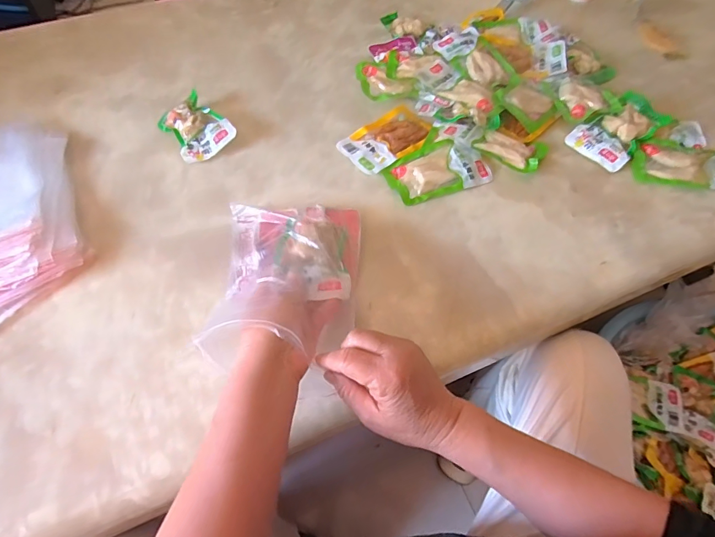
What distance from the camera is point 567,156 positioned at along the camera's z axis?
0.574 meters

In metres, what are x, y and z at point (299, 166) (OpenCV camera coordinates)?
(-0.080, -0.139, 0.565)

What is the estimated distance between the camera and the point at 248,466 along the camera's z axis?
11.66 inches

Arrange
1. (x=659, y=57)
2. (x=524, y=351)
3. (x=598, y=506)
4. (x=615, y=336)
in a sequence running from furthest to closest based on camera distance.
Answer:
(x=615, y=336)
(x=659, y=57)
(x=524, y=351)
(x=598, y=506)

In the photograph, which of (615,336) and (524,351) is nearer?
(524,351)

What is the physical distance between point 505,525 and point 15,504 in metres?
0.461

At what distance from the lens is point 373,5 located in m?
0.782

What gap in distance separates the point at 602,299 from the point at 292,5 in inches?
29.00

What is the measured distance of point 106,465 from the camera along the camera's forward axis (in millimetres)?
366

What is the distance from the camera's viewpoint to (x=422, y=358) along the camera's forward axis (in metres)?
0.358

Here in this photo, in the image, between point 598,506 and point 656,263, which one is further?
point 656,263

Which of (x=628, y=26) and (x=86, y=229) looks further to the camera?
(x=628, y=26)

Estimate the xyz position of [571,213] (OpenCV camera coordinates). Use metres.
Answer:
(0.267, -0.069, 0.513)

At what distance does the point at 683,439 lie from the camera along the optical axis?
686 millimetres

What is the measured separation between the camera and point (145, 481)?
14.30 inches

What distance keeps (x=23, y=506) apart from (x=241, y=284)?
262mm

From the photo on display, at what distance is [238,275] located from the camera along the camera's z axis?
0.459 m

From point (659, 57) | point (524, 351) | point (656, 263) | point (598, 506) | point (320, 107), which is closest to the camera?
point (598, 506)

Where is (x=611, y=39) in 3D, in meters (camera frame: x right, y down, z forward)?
(0.458, -0.412, 0.741)

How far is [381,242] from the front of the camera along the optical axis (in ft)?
1.611

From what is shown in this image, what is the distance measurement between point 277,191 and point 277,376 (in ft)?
0.936

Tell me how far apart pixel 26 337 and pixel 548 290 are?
56.4cm

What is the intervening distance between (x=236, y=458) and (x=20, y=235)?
374mm
